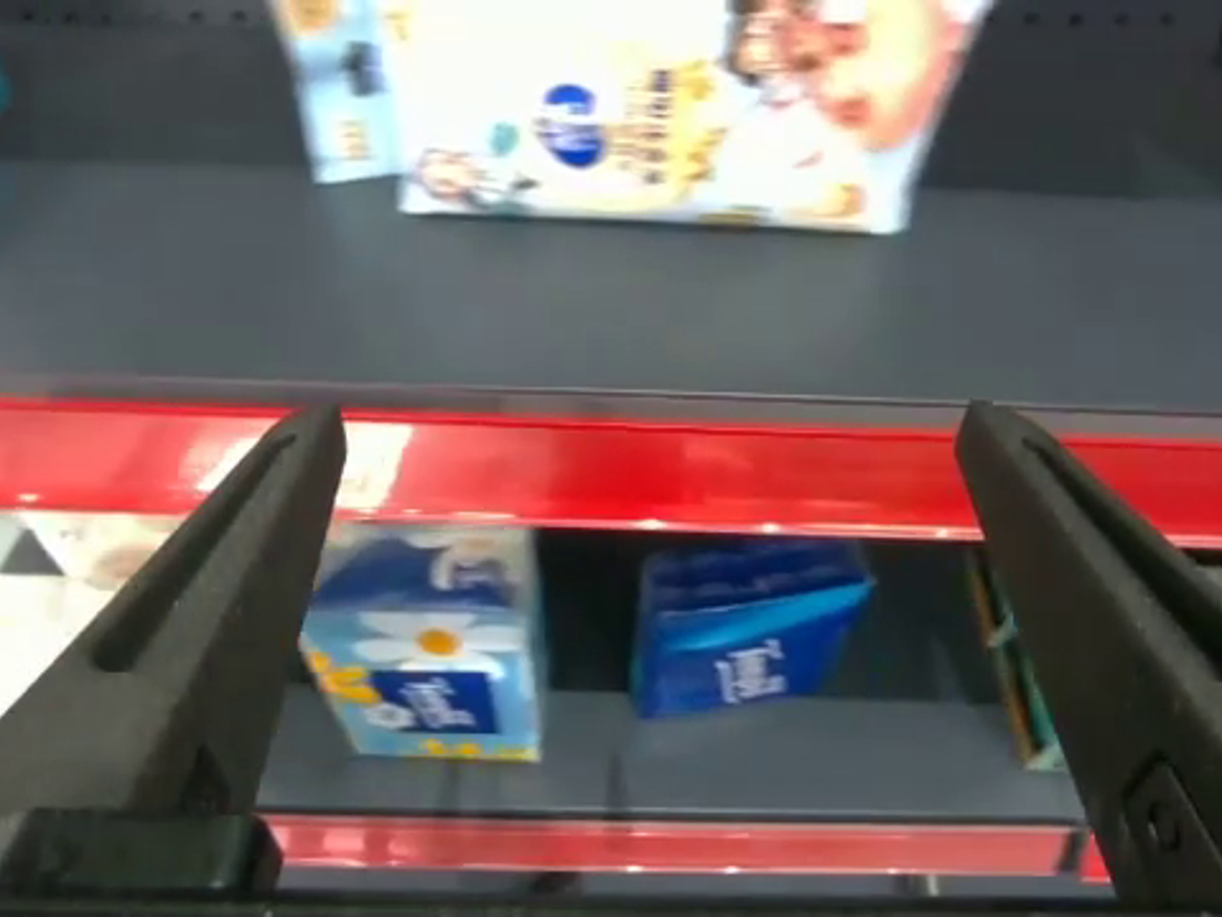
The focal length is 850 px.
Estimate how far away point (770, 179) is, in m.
0.326
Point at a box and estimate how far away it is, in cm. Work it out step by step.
Position in the image: (622, 110)
Endpoints: (400, 115), (938, 115)
Span in the image = 938 − 400 = 538 px
Actual span ≈ 19.9 cm
Depth = focal length × actual span ÷ span in the image = 850 × 19.9 ÷ 538 = 31.4 cm
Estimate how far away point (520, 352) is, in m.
0.301
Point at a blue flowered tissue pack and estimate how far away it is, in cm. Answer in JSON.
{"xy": [752, 602], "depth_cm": 54.5}
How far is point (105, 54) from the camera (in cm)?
46.3
